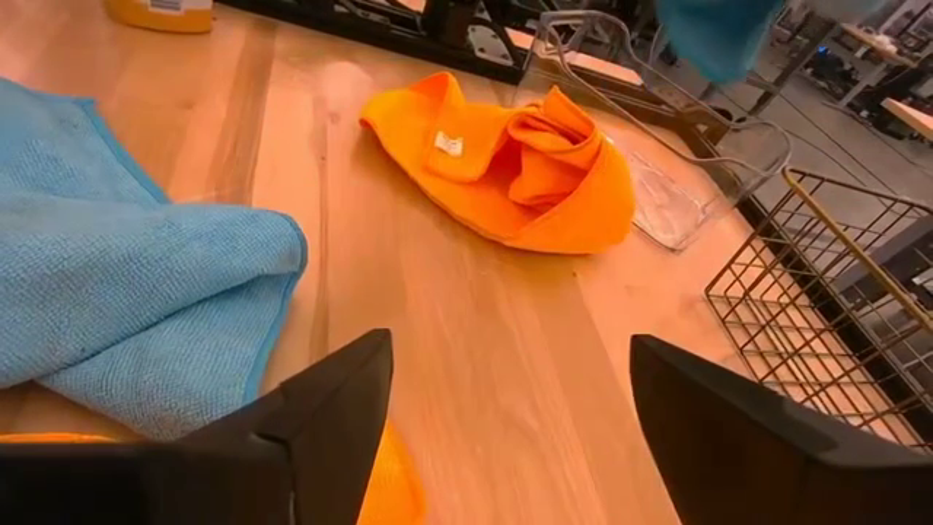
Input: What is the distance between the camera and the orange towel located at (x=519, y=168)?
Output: 37.6 centimetres.
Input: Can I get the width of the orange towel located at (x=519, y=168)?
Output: 18.8 centimetres.
